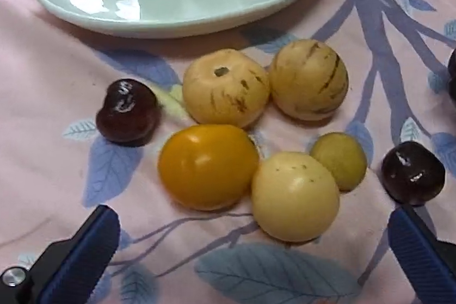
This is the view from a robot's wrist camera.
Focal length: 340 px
Which side of the orange tomato @ (208, 165) is the pale yellow fruit @ (295, 197) not on, right or left?
(1) right
(2) left
-> 2
From the camera's viewpoint, on which side of the pale yellow fruit @ (295, 197) is the orange tomato @ (208, 165) located: right or left?
(1) right
(2) left
-> 2
